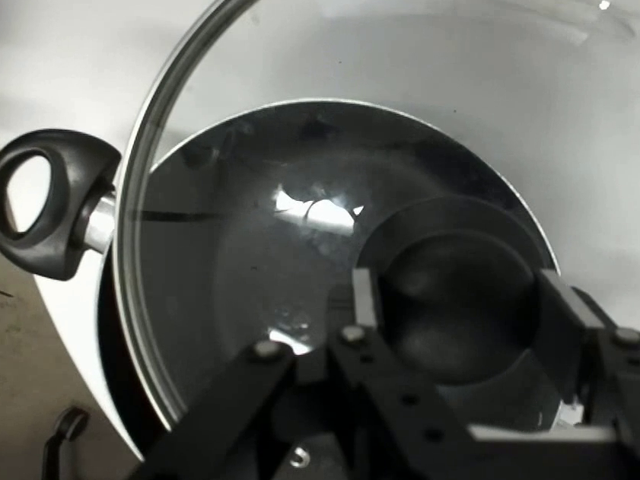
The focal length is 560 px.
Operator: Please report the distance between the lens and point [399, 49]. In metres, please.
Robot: 0.353
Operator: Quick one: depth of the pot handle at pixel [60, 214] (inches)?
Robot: 11.8
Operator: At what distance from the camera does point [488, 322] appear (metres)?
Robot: 0.153
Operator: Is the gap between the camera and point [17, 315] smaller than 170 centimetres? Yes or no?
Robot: Yes
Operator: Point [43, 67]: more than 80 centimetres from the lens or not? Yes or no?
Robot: No
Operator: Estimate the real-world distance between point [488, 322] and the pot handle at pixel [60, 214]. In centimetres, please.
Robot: 23.7
